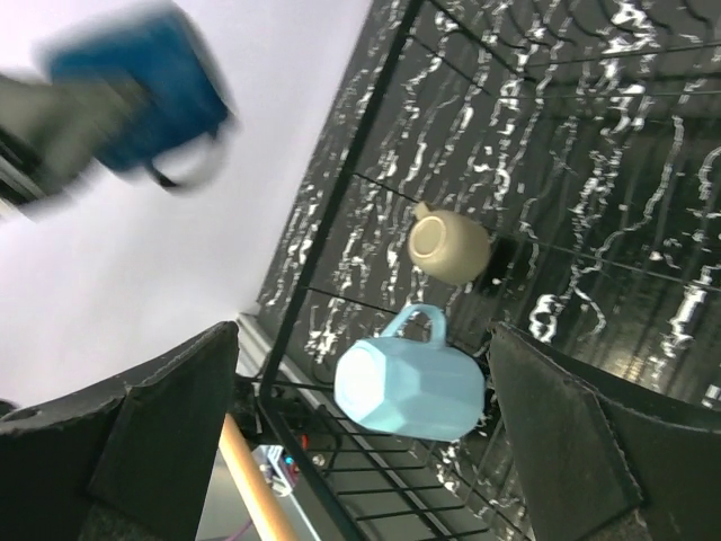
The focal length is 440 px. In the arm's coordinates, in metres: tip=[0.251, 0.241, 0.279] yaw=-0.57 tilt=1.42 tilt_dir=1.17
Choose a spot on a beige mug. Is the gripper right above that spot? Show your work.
Beige mug: at (448, 247)
Spot straight below the gripper: (651, 414)
Offset right in the image ≈ -0.095 m
Offset up in the image ≈ 0.147 m
Image right, in the arm's axes = (cos(yaw), sin(yaw)) = (cos(-0.57), sin(-0.57)) = (0.842, -0.540)
Image up, in the arm's axes = (-sin(yaw), cos(yaw)) = (0.540, 0.842)
Move = offset right * image right + offset up * image up = -0.095 * (0.842, -0.540) + 0.147 * (0.540, 0.842) = (-0.001, 0.175) m
Target = tip + move = (0.251, 0.241) + (-0.001, 0.175) = (0.250, 0.416) m
Length of the move = sqrt((-0.001)^2 + 0.175^2) = 0.175 m
Lined up (within 0.02 m)? 0.175 >= 0.02, so no
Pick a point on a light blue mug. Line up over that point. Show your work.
Light blue mug: at (399, 386)
Spot straight below the gripper: (651, 414)
Offset right in the image ≈ -0.122 m
Offset up in the image ≈ 0.025 m
Image right, in the arm's axes = (cos(yaw), sin(yaw)) = (cos(-0.57), sin(-0.57)) = (0.842, -0.540)
Image up, in the arm's axes = (-sin(yaw), cos(yaw)) = (0.540, 0.842)
Move = offset right * image right + offset up * image up = -0.122 * (0.842, -0.540) + 0.025 * (0.540, 0.842) = (-0.089, 0.087) m
Target = tip + move = (0.251, 0.241) + (-0.089, 0.087) = (0.162, 0.328) m
Length of the move = sqrt((-0.089)^2 + 0.087^2) = 0.124 m
Lined up to begin with (within 0.02 m)? 0.124 >= 0.02, so no
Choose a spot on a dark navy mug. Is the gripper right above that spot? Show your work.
Dark navy mug: at (156, 47)
Spot straight below the gripper: (651, 414)
Offset right in the image ≈ -0.090 m
Offset up in the image ≈ 0.177 m
Image right, in the arm's axes = (cos(yaw), sin(yaw)) = (cos(-0.57), sin(-0.57)) = (0.842, -0.540)
Image up, in the arm's axes = (-sin(yaw), cos(yaw)) = (0.540, 0.842)
Move = offset right * image right + offset up * image up = -0.090 * (0.842, -0.540) + 0.177 * (0.540, 0.842) = (0.020, 0.198) m
Target = tip + move = (0.251, 0.241) + (0.020, 0.198) = (0.271, 0.439) m
Length of the move = sqrt(0.020^2 + 0.198^2) = 0.199 m
Lined up (within 0.02 m)? 0.199 >= 0.02, so no
